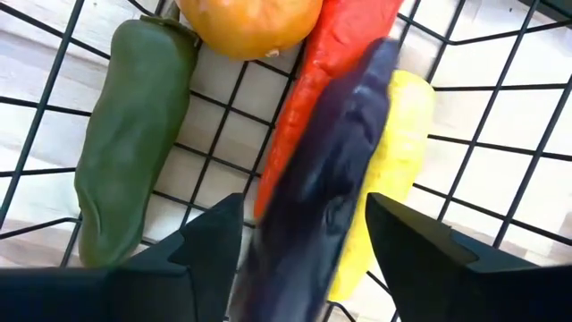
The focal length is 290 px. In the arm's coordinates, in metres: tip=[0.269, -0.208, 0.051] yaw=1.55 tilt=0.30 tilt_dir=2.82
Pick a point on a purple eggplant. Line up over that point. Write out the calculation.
Purple eggplant: at (331, 179)
Spot straight below the gripper: (310, 206)
Gap right in the image ≈ 0.008 m
Gap up in the image ≈ 0.010 m
Image right, in the arm's axes = (cos(yaw), sin(yaw)) = (cos(1.55), sin(1.55)) = (0.021, 1.000)
Image up, in the arm's axes = (-sin(yaw), cos(yaw)) = (-1.000, 0.021)
Move = gap right × image right + gap up × image up = 0.008 × (0.021, 1.000) + 0.010 × (-1.000, 0.021) = (-0.010, 0.008) m
New position = tip + move = (0.269, -0.208) + (-0.010, 0.008) = (0.259, -0.200) m
Distance to move = √((-0.010)² + 0.008²) = 0.013 m
Lined up already (within 0.02 m)? 0.013 < 0.02, so yes
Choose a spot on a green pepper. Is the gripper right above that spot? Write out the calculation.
Green pepper: at (134, 134)
Spot straight below the gripper: (310, 206)
Gap right in the image ≈ -0.073 m
Gap up in the image ≈ 0.027 m
Image right, in the arm's axes = (cos(yaw), sin(yaw)) = (cos(1.55), sin(1.55)) = (0.021, 1.000)
Image up, in the arm's axes = (-sin(yaw), cos(yaw)) = (-1.000, 0.021)
Move = gap right × image right + gap up × image up = -0.073 × (0.021, 1.000) + 0.027 × (-1.000, 0.021) = (-0.029, -0.072) m
New position = tip + move = (0.269, -0.208) + (-0.029, -0.072) = (0.240, -0.280) m
Distance to move = √((-0.029)² + (-0.072)²) = 0.078 m
Lined up (within 0.02 m)? 0.078 ≥ 0.02, so no
